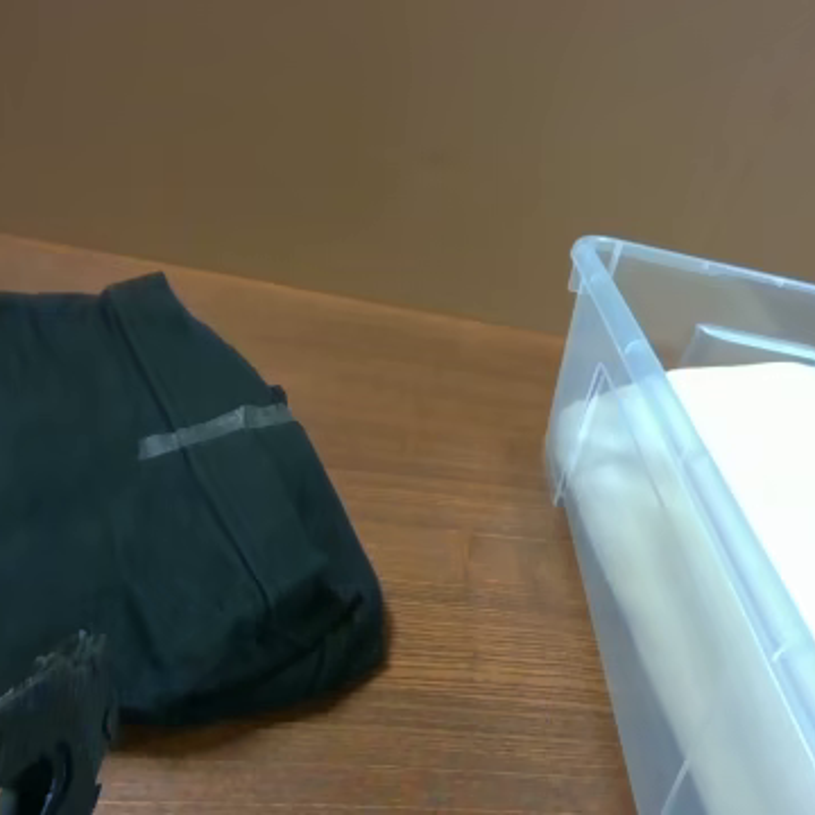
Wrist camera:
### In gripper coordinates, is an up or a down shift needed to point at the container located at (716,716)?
Down

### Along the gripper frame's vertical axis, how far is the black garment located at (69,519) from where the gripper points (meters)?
0.088 m down

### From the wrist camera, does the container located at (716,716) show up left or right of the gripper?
Right

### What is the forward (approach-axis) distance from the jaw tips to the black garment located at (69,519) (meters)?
About 0.160 m

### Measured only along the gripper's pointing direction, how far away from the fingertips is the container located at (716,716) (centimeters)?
About 7.7 cm

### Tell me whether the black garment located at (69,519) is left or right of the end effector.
Left

